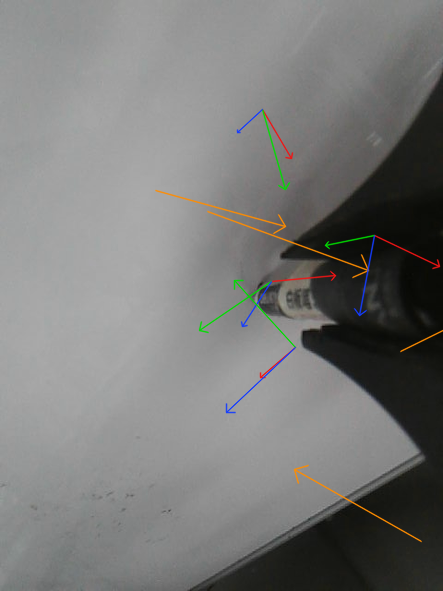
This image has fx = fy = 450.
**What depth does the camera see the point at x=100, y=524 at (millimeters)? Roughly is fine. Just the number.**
350

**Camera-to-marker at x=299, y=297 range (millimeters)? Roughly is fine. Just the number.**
127

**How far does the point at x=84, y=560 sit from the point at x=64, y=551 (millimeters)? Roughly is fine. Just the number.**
29

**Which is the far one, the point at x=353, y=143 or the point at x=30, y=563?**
point at x=30, y=563

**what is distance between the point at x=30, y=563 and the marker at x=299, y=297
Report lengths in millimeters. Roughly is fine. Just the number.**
362

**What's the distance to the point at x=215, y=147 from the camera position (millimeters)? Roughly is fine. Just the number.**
168

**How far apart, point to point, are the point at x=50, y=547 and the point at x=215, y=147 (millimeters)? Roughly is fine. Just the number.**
335

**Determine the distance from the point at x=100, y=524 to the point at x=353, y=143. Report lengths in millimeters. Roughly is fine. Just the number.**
321

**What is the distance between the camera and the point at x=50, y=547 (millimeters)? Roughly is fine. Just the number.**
355

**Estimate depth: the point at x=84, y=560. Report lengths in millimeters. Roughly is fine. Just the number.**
386

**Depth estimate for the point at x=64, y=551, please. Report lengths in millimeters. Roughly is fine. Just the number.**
367

